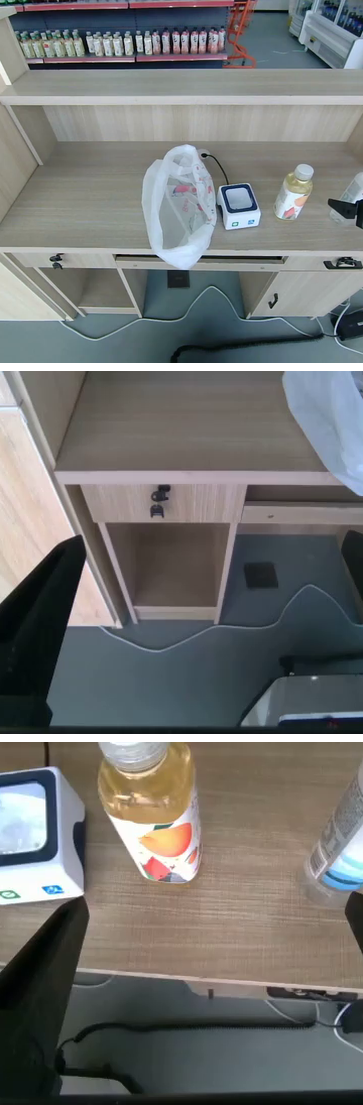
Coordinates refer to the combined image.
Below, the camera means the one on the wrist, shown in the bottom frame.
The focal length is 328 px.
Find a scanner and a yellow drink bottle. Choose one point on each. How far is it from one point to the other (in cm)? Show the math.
Scanner: at (19, 833), depth ≈ 29.7 cm
Yellow drink bottle: at (155, 811), depth ≈ 21.0 cm
Difference across the image ≈ 13.3 cm
Depth difference = 29.7 − 21.0 = 8.7 cm
Total distance = √(difference across the image² + depth difference²) = √(13.3² + 8.7²) = 15.9 cm
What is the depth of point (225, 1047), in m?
0.953
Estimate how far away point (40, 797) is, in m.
0.302
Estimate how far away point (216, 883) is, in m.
0.331
